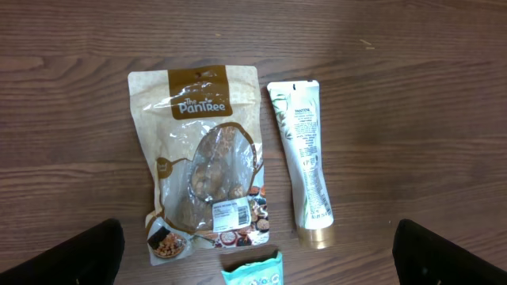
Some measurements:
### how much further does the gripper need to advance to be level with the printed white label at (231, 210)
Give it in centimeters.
Approximately 17.5 centimeters

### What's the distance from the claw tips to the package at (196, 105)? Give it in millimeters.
Approximately 225 millimeters

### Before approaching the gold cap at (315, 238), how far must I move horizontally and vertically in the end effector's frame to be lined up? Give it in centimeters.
Right by 7.4 centimeters, down by 16.8 centimeters

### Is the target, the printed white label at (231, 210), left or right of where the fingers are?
Left

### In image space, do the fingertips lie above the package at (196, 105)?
No

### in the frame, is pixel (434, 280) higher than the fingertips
No

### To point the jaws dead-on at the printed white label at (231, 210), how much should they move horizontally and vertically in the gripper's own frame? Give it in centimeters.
Left by 2.8 centimeters, down by 14.1 centimeters

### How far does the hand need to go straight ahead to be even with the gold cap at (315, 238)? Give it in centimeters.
Approximately 15.8 centimeters

